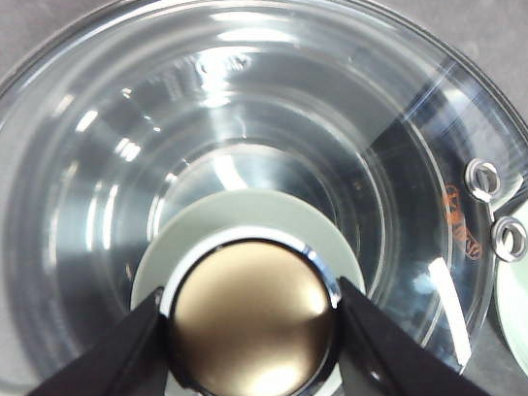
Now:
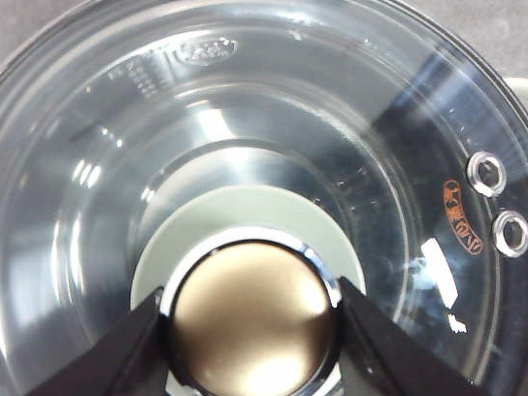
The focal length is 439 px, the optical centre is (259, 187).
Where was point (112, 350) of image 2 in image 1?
on the gripper
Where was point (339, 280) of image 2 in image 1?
moved
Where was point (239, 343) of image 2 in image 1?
moved
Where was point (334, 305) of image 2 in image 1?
moved
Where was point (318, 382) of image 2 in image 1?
moved
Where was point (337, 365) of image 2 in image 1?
moved
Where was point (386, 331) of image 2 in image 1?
on the gripper
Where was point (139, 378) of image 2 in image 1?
on the gripper
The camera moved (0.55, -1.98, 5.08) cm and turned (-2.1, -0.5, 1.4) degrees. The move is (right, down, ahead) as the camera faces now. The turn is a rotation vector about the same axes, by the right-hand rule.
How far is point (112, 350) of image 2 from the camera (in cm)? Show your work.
Same point in image 1: it moves with the camera, so can't triangulate
Depth by eye ≈ 8.9 cm
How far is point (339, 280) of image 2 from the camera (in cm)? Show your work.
Same point in image 1: it moved, so can't triangulate
Depth by eye ≈ 12.4 cm
